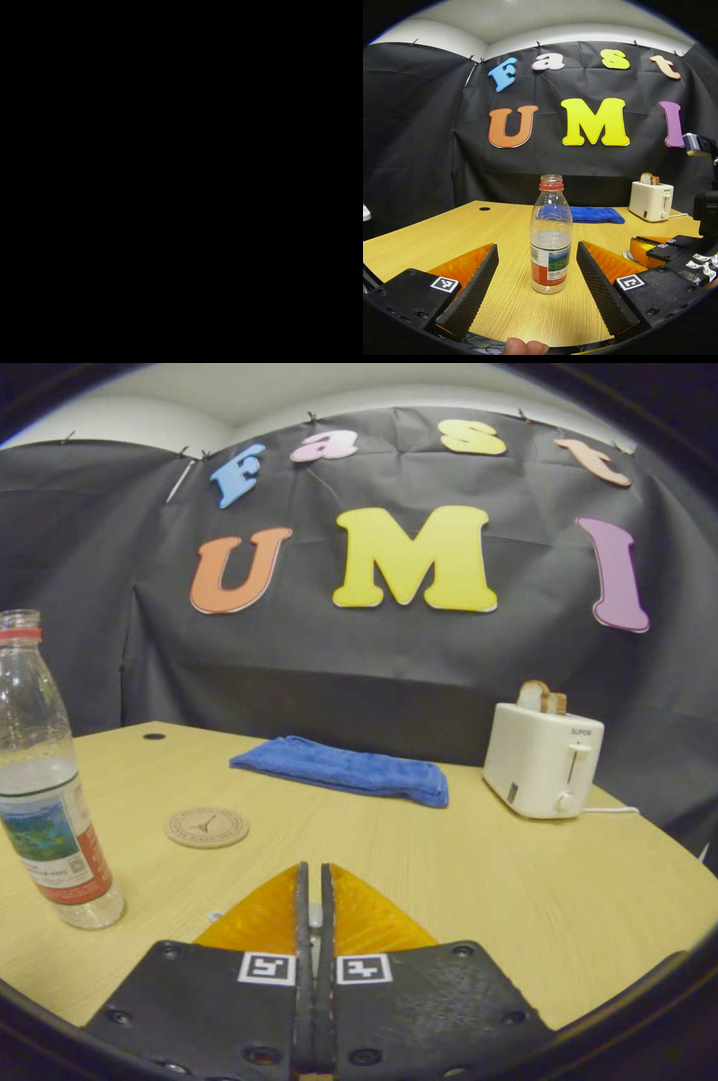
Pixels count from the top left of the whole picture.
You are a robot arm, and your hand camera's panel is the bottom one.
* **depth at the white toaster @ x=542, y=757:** 14.4 inches
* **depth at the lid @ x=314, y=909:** 3.8 inches
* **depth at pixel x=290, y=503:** 25.6 inches
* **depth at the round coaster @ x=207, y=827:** 11.5 inches
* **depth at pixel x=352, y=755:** 23.0 inches
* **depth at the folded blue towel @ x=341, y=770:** 19.5 inches
